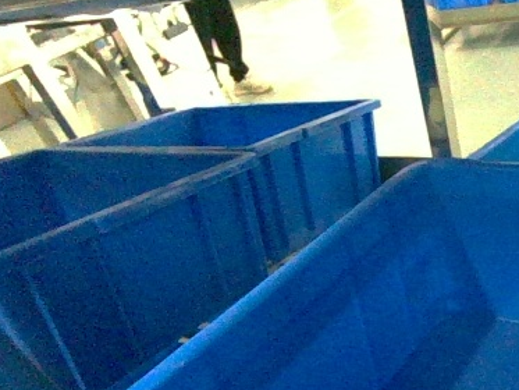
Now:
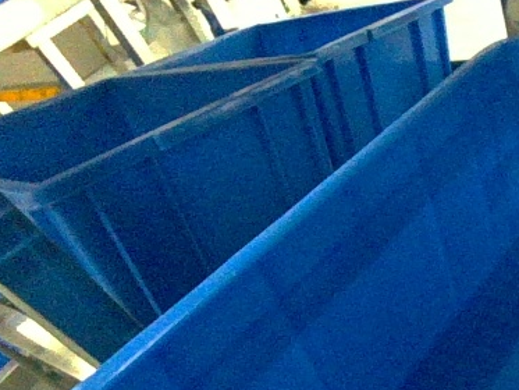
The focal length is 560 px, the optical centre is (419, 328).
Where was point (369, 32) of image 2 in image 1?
[304, 130]
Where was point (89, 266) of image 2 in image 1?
[16, 341]
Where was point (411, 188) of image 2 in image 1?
[340, 286]
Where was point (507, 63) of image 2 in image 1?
[426, 181]
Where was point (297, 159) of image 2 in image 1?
[230, 242]
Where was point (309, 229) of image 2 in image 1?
[249, 323]
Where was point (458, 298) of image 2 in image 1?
[379, 381]
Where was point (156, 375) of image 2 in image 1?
out of view
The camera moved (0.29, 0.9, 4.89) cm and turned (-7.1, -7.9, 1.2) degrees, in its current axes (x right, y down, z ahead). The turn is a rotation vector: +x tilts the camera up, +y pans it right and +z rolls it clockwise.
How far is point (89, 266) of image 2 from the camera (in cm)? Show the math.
Match in image 1: (16, 341)
Lens distortion: small
Without the rotation = (16, 341) rotated by (7.1, 7.9, -1.2) degrees = (122, 280)
Parallax in x = 122 − 89 = 33 px
Pixels from centre = 122 − 419 = -297 px
Depth = (focal length × move right − pixels from centre × move ahead) / parallax = (560 × 0.29 − (-297) × 4.89) / 33 = (162.4 − (-1452.33)) / 33 = 1614.73 / 33 = 48.9 cm
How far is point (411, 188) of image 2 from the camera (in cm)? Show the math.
Match in image 1: (340, 286)
Lens distortion: small
Without the rotation = (340, 286) rotated by (7.1, 7.9, -1.2) degrees = (416, 217)
Parallax in y = 217 − 188 = 29 px
Pixels from centre = 217 − 328 = -111 px
Depth = (focal length × move down − pixels from centre × move ahead) / parallax = (560 × 0.9 − (-111) × 4.89) / 29 = (504 − (-542.79)) / 29 = 1046.79 / 29 = 36.1 cm
